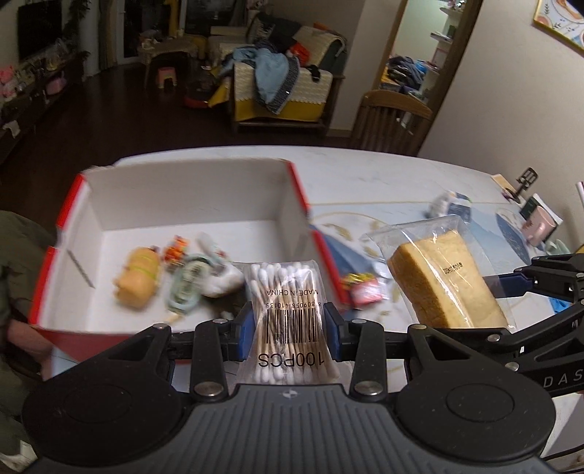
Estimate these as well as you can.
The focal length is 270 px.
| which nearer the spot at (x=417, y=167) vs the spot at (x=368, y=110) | the spot at (x=417, y=167) |
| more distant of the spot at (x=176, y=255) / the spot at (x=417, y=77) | the spot at (x=417, y=77) |
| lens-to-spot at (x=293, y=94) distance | 173.3 centimetres |
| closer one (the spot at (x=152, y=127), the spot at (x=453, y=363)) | the spot at (x=453, y=363) |
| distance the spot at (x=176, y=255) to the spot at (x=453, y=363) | 31.9 centimetres |
